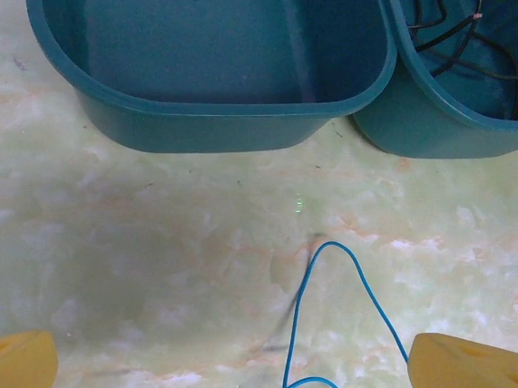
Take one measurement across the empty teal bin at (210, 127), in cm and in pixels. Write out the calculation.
Physical size ≈ 14.2 cm
Opposite edges: (63, 76), (390, 76)
Apparent size = 390 - 63 = 327 px
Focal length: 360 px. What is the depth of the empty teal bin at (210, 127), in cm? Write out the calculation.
Distance = focal length * physical size / apparent size = 360 * 14.2 / 327 = 15.6 cm
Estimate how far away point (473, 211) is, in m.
0.24
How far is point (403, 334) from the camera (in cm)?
20.6
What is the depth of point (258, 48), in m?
0.23
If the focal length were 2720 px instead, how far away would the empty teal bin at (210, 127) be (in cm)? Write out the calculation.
Distance = focal length * physical size / apparent size = 2720 * 14.2 / 327 = 118.1 cm
